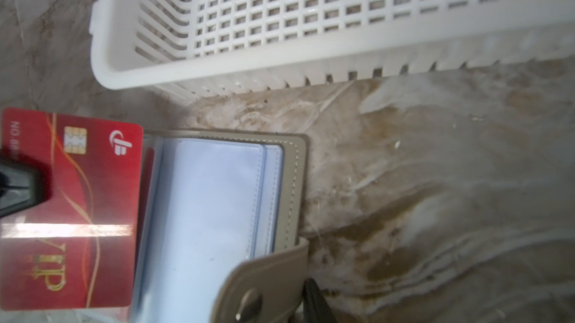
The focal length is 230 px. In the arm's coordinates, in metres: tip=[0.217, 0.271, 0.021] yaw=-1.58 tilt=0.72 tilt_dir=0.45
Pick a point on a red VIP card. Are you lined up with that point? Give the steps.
Red VIP card: pixel (68, 243)
Going straight down, the gripper lands at: (281, 287)
Gap right in the image ≈ -0.091 m
Gap up in the image ≈ 0.018 m
Image right, in the arm's axes = (cos(yaw), sin(yaw)) = (cos(-1.58), sin(-1.58)) = (-0.009, -1.000)
Image up, in the arm's axes = (-sin(yaw), cos(yaw)) = (1.000, -0.009)
Move = gap right * image right + gap up * image up = -0.091 * (-0.009, -1.000) + 0.018 * (1.000, -0.009) = (0.019, 0.091) m
Goal = tip + move = (0.217, 0.271) + (0.019, 0.091) = (0.236, 0.362) m
Length of the move = sqrt(0.019^2 + 0.091^2) = 0.093 m
Lined up (within 0.02 m)? 0.093 >= 0.02, so no
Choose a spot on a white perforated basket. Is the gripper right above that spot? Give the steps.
White perforated basket: pixel (205, 29)
Going straight down, the gripper lands at: (281, 287)
Gap right in the image ≈ -0.044 m
Gap up in the image ≈ 0.129 m
Image right, in the arm's axes = (cos(yaw), sin(yaw)) = (cos(-1.58), sin(-1.58)) = (-0.009, -1.000)
Image up, in the arm's axes = (-sin(yaw), cos(yaw)) = (1.000, -0.009)
Move = gap right * image right + gap up * image up = -0.044 * (-0.009, -1.000) + 0.129 * (1.000, -0.009) = (0.129, 0.043) m
Goal = tip + move = (0.217, 0.271) + (0.129, 0.043) = (0.346, 0.314) m
Length of the move = sqrt(0.129^2 + 0.043^2) = 0.136 m
Lined up (within 0.02 m)? 0.136 >= 0.02, so no
